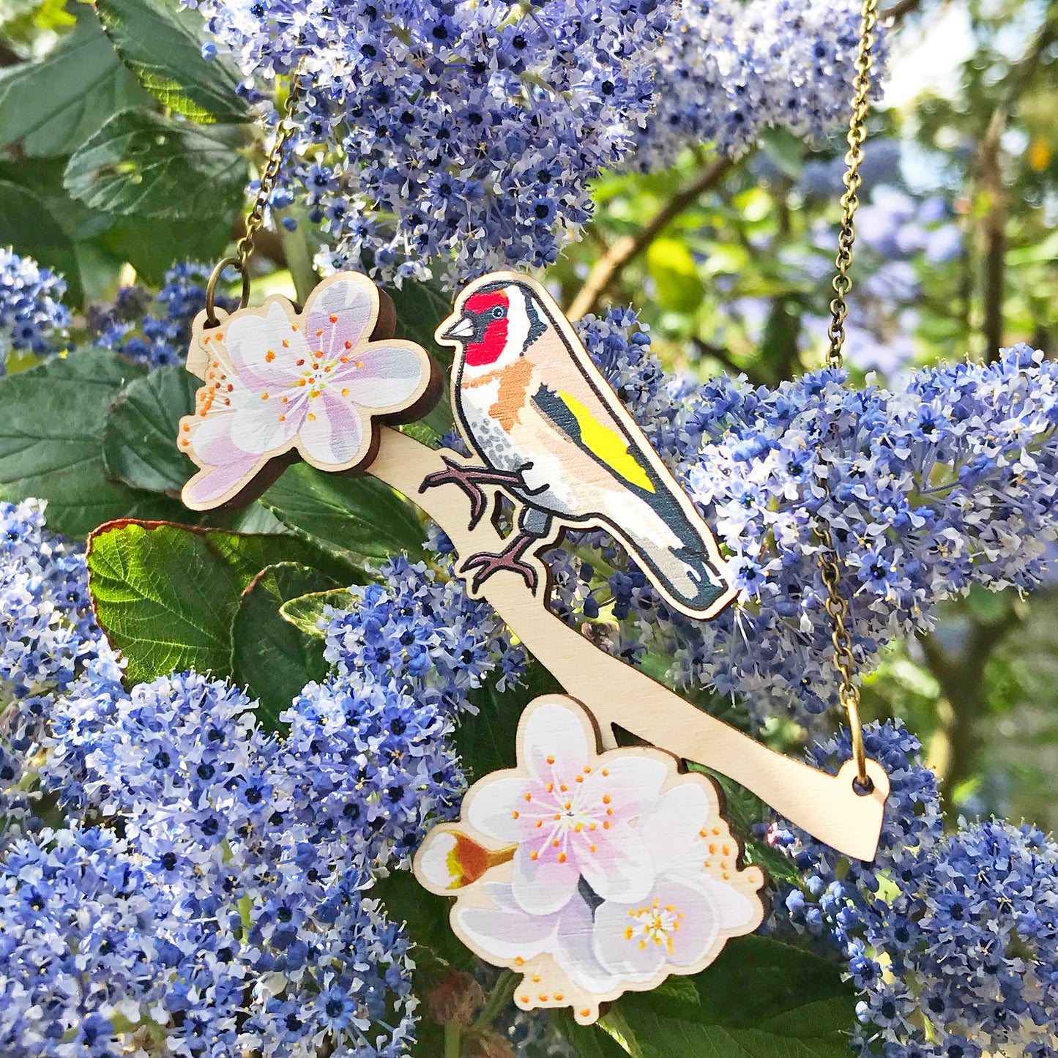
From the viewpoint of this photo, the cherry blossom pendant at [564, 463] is 188 millimeters away.
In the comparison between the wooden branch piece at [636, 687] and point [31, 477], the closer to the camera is the wooden branch piece at [636, 687].
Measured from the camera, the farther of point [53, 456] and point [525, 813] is point [53, 456].
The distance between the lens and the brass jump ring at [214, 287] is 203 millimeters.
